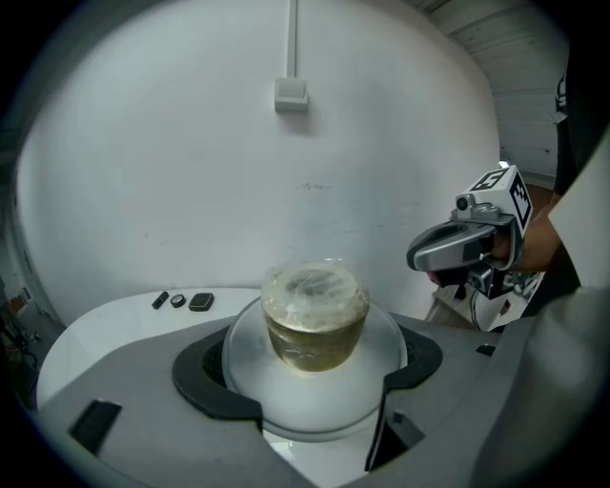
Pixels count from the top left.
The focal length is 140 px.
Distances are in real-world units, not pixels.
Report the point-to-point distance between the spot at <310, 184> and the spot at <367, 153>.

about 225 millimetres

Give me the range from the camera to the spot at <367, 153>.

about 411 millimetres

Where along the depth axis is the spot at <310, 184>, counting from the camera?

about 413 millimetres

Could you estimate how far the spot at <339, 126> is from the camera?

about 363 millimetres

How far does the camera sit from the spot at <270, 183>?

about 389 millimetres

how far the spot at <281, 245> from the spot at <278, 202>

about 136 millimetres

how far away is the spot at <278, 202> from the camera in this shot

about 413 millimetres

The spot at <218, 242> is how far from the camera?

about 414 millimetres

